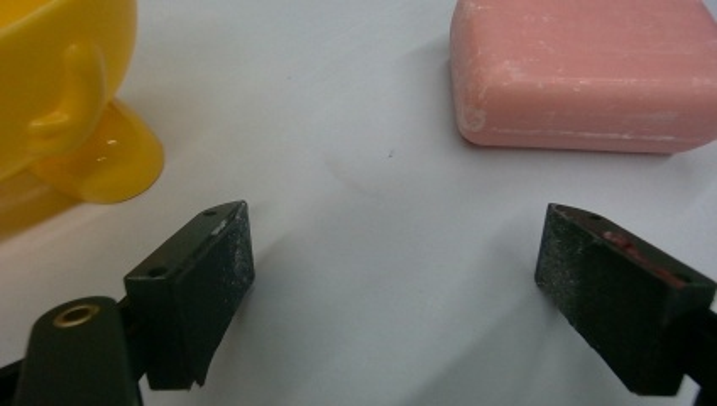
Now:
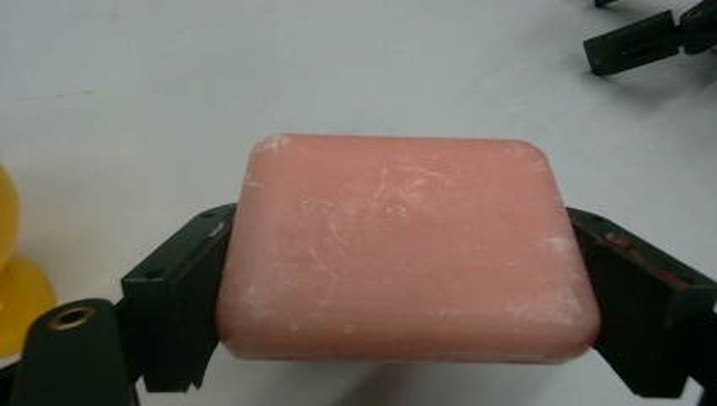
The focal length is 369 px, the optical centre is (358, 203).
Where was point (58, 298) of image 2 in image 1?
[164, 149]
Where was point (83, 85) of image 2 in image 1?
out of view
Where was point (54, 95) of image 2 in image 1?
out of view
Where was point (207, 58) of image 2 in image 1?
out of view
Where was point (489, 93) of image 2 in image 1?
out of view
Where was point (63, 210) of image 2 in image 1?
[154, 68]
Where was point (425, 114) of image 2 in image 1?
out of view
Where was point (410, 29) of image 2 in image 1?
out of view
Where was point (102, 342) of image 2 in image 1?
on the gripper
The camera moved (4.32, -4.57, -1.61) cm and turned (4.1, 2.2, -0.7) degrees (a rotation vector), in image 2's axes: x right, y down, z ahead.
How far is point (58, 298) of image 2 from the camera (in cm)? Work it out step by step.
Same point in image 1: (164, 149)
Lens distortion: small
Without the rotation = (164, 149) rotated by (-4.1, -2.2, 0.7) degrees = (148, 172)
Parallax in y = 172 - 298 = -126 px
Pixels from centre = 172 - 203 = -31 px
Depth = (focal length · move down - pixels from centre · move ahead) / parallax = (369 · (-4.57) - (-31) · (-1.61)) / (-126) = (-1686.33 - 49.91) / (-126) = -1736.24 / (-126) = 13.8 cm
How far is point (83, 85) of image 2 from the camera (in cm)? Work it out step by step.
Same point in image 1: out of view, so can't triangulate
Estimated depth ≈ 19.6 cm
